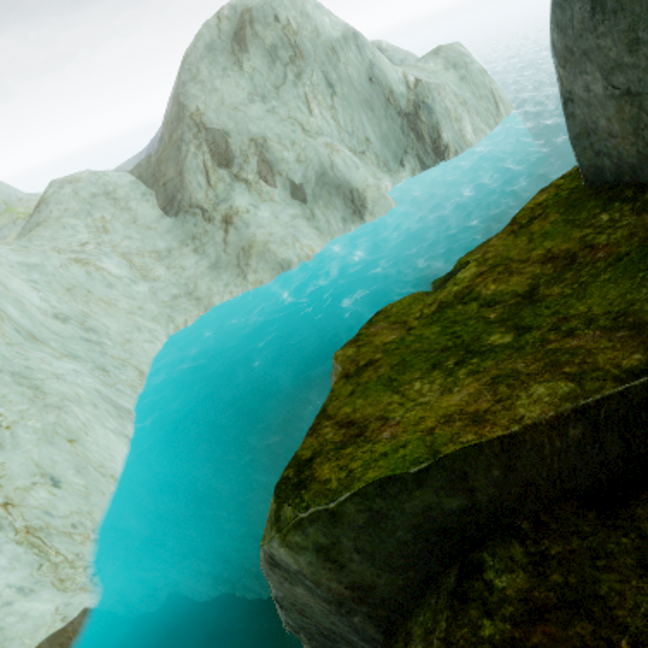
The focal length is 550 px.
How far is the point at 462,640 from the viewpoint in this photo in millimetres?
3422

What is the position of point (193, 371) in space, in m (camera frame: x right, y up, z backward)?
(-5.99, -2.13, -24.96)

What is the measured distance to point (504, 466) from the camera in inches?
149

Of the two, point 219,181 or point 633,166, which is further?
point 219,181

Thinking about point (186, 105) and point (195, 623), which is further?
point (186, 105)

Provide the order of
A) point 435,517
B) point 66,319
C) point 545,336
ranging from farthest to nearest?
point 66,319, point 545,336, point 435,517

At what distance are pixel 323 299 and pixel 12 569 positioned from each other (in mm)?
18234

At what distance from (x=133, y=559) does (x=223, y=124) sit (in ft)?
80.6

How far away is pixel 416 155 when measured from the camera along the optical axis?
36.1 metres

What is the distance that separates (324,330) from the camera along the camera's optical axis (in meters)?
27.6

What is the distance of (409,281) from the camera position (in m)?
30.6

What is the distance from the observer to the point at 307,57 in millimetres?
33777

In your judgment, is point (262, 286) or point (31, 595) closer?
point (31, 595)

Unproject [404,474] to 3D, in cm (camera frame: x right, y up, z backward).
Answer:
(55, -105, -388)

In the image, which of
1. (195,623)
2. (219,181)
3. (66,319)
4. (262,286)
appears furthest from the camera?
(219,181)

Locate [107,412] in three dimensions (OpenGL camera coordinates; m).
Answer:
(-7.41, -3.00, -18.52)

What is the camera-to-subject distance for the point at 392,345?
612 centimetres

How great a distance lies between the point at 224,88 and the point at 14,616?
28.8 metres

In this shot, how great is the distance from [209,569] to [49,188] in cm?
2559

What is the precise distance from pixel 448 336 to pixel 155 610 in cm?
1184

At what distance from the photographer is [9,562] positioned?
12.9 metres

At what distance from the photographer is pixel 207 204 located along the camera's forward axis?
3024cm

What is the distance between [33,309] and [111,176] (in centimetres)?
1412
